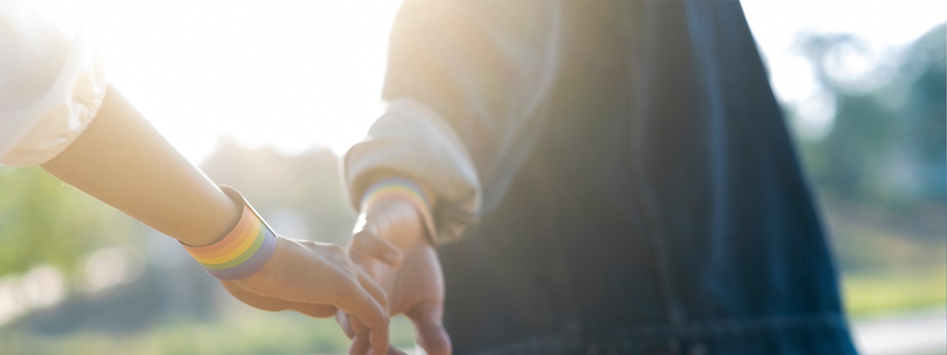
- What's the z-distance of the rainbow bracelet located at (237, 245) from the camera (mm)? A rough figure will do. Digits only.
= 858
